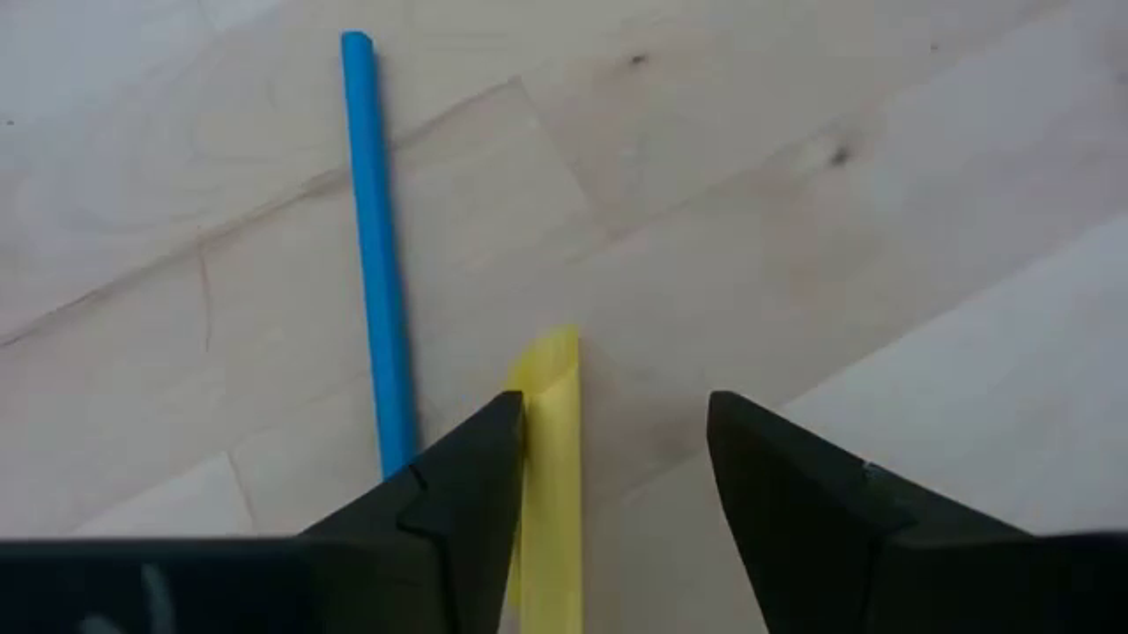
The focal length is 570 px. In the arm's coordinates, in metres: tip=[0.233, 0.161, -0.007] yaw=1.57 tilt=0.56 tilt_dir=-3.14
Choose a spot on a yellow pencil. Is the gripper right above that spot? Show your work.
Yellow pencil: at (547, 478)
Where the gripper would land: (619, 422)
Gap right in the image ≈ -0.014 m
Gap up in the image ≈ -0.010 m
Image right, in the arm's axes = (cos(yaw), sin(yaw)) = (cos(1.57), sin(1.57)) = (0.001, 1.000)
Image up, in the arm's axes = (-sin(yaw), cos(yaw)) = (-1.000, 0.001)
Move = gap right * image right + gap up * image up = -0.014 * (0.001, 1.000) + (-0.010) * (-1.000, 0.001) = (0.010, -0.014) m
Target = tip + move = (0.233, 0.161) + (0.010, -0.014) = (0.243, 0.147) m
Distance to move = sqrt(0.010^2 + (-0.014)^2) = 0.017 m
Lined up (within 0.02 m)? 0.017 < 0.02, so yes
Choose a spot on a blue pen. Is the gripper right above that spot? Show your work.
Blue pen: at (376, 247)
Where the gripper would land: (619, 422)
Gap right in the image ≈ -0.050 m
Gap up in the image ≈ 0.036 m
Image right, in the arm's axes = (cos(yaw), sin(yaw)) = (cos(1.57), sin(1.57)) = (0.001, 1.000)
Image up, in the arm's axes = (-sin(yaw), cos(yaw)) = (-1.000, 0.001)
Move = gap right * image right + gap up * image up = -0.050 * (0.001, 1.000) + 0.036 * (-1.000, 0.001) = (-0.036, -0.050) m
Target = tip + move = (0.233, 0.161) + (-0.036, -0.050) = (0.197, 0.111) m
Distance to move = sqrt((-0.036)^2 + (-0.050)^2) = 0.062 m
Lined up (within 0.02 m)? 0.062 >= 0.02, so no
